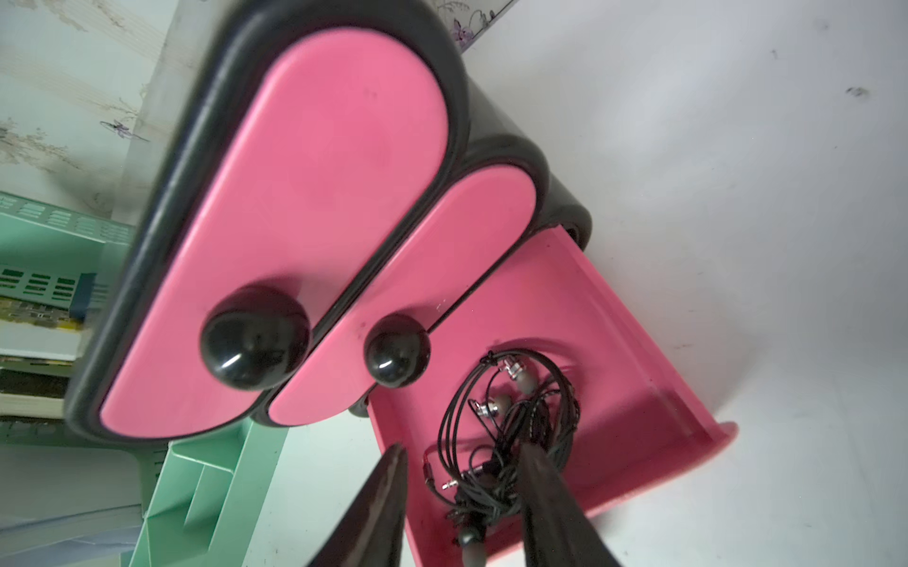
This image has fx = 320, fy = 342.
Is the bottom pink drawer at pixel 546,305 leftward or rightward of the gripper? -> right
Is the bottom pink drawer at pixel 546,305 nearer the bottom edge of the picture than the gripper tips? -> no
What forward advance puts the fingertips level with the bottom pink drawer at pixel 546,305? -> 4.2 inches
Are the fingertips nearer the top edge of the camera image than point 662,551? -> yes
